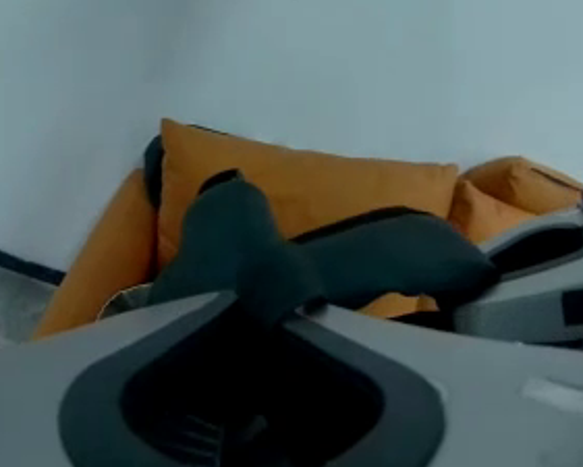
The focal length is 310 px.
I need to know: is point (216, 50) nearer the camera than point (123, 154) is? Yes.
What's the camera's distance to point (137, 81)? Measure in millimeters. 509 millimeters.
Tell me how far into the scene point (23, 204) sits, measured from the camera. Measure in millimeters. 656 millimeters.
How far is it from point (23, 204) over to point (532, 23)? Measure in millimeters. 1316 millimeters.
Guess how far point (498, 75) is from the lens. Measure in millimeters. 582 millimeters.
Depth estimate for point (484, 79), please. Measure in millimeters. 585 millimeters.
